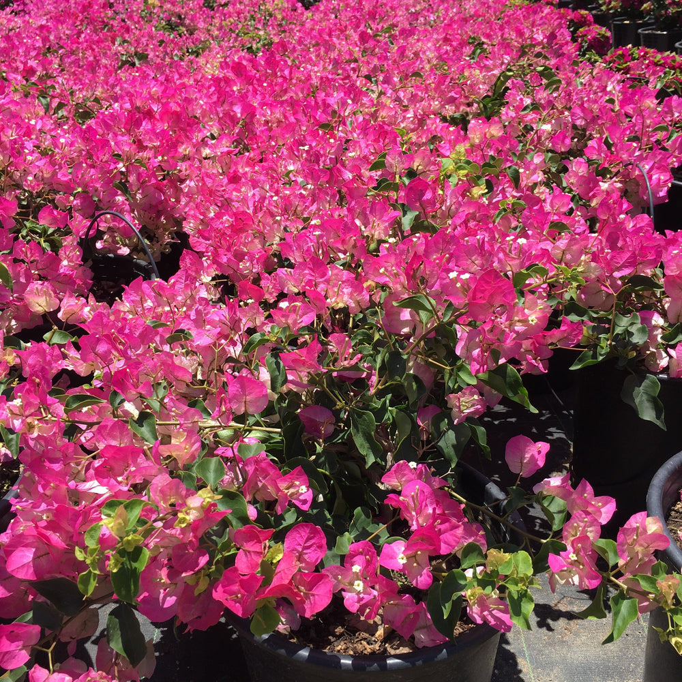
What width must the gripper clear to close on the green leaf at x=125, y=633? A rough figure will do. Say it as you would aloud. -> Three centimetres.
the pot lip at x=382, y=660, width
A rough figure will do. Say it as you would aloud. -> Twenty-five centimetres.
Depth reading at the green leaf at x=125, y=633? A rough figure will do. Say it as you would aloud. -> Ninety-two centimetres.
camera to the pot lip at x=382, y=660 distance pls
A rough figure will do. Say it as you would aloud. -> Ninety-nine centimetres.
